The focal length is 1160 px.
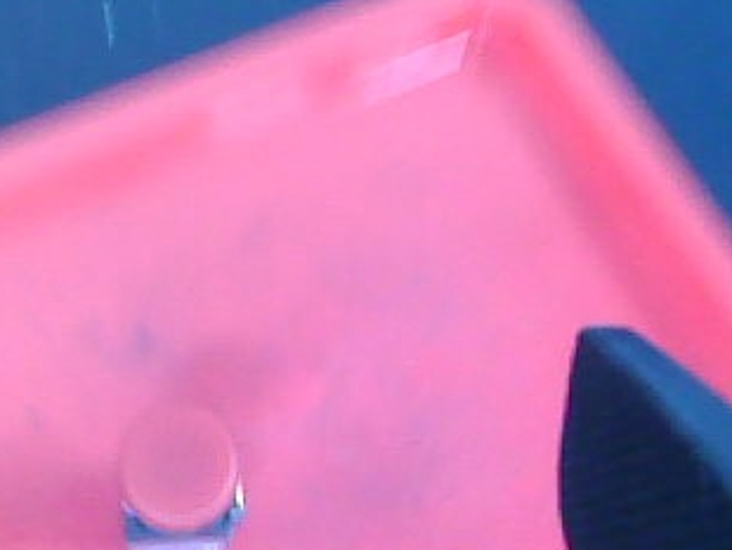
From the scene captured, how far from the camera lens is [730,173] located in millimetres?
532

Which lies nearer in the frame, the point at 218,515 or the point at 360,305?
the point at 218,515

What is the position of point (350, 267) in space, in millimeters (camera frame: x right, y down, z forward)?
(-6, -3, 482)

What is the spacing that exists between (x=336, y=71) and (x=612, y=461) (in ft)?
1.31

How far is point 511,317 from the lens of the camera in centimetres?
48.4

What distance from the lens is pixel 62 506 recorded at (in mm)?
428

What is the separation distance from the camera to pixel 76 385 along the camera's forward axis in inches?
17.52

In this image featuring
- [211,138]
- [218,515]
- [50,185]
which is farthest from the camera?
[211,138]

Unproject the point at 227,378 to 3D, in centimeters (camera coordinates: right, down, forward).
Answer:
(-5.3, 4.0, 45.5)

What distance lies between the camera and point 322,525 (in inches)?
17.25

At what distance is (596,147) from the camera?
495 mm

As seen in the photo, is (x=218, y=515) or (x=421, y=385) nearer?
(x=218, y=515)

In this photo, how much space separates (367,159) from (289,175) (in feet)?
0.12

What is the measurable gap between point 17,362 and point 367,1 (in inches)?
9.12

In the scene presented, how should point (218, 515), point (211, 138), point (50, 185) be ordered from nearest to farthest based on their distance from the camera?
point (218, 515)
point (50, 185)
point (211, 138)

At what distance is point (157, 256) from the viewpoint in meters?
0.47

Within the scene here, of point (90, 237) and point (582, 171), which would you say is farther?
point (582, 171)

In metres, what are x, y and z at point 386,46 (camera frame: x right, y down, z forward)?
(0.010, -0.099, 0.502)

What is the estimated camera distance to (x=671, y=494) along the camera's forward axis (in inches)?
4.00

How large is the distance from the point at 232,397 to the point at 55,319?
0.249ft

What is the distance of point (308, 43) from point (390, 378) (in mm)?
144

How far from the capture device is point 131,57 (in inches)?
20.04

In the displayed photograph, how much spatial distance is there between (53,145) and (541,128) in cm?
21.2
